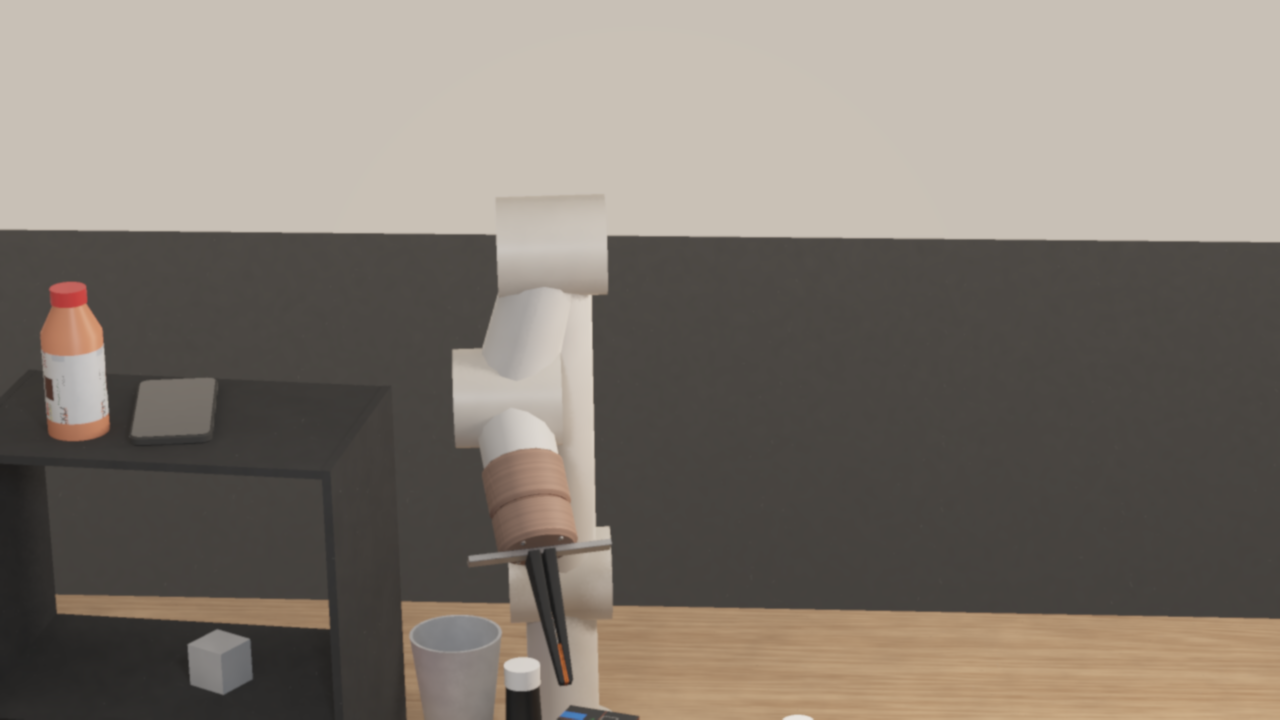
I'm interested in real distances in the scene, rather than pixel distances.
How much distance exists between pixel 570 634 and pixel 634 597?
2.429 meters

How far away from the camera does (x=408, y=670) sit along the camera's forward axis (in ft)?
11.710

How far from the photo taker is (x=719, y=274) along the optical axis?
732.3cm

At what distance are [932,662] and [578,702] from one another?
0.440m

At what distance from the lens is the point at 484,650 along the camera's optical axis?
335.3cm

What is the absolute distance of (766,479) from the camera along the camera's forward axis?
6204 mm

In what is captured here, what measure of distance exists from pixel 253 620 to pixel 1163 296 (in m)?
3.772

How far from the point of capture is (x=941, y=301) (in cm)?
712.7

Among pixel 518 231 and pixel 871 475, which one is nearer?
pixel 518 231

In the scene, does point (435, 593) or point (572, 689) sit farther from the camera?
point (435, 593)

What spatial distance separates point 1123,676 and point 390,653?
875 mm

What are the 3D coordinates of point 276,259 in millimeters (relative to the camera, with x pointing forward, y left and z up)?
(7479, 793, 219)

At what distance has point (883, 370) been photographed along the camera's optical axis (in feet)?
22.104

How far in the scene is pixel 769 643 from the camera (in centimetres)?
361.6

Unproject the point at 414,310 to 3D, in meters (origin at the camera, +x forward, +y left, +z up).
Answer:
(7.136, 0.470, 0.103)

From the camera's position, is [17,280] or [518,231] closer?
[518,231]

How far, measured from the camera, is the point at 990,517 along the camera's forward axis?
19.733ft
